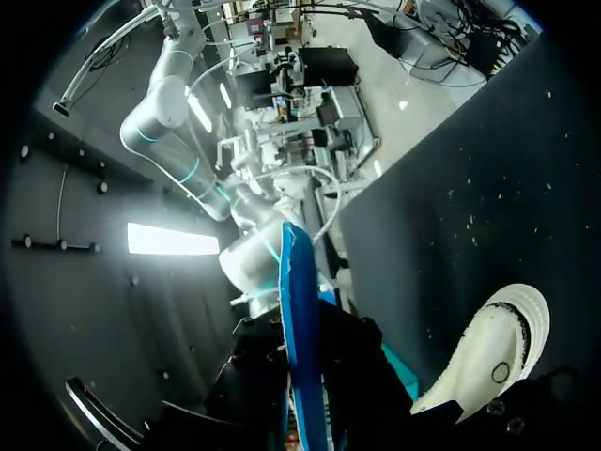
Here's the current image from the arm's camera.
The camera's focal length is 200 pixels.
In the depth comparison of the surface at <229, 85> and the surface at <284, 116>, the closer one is the surface at <284, 116>.
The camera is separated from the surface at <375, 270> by 1.4 feet.
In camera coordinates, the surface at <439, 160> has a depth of 0.6 feet.
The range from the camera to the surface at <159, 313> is 7.2 feet.
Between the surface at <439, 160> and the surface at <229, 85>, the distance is 20.0 feet.
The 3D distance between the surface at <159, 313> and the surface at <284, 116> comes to 10.7 feet.
